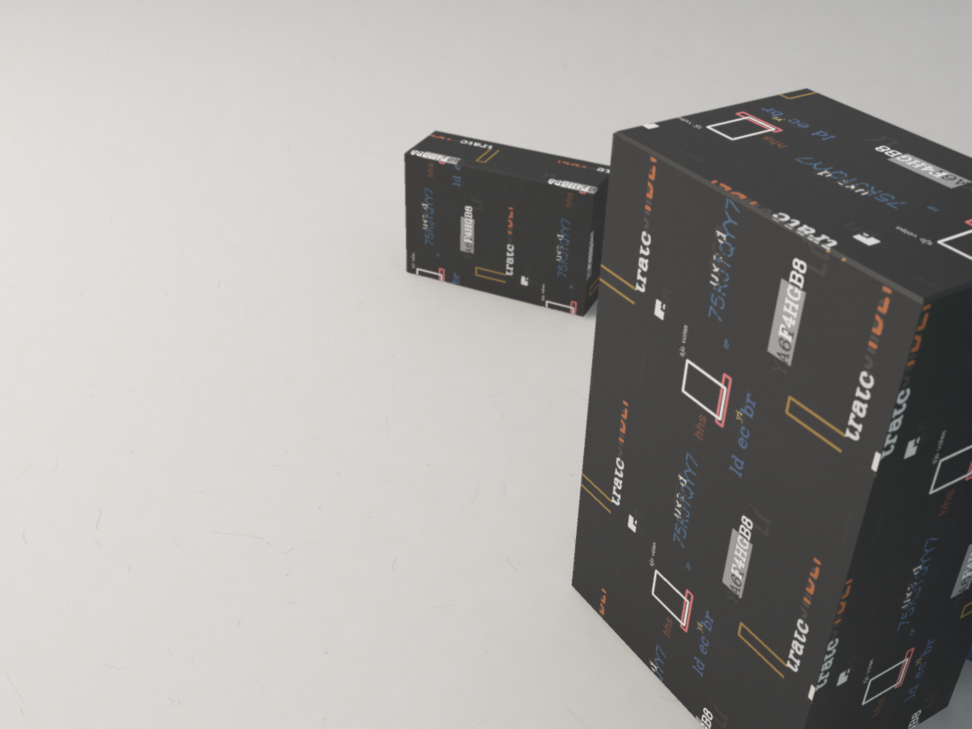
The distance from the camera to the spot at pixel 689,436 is 284 mm.
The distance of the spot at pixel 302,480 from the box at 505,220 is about 160 mm.
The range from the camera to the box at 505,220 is 497 mm.
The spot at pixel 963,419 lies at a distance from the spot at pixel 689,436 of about 68 mm.
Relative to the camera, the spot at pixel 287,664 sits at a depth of 334 mm.
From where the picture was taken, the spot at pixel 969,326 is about 222 mm away.
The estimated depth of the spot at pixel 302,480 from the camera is 405 mm.
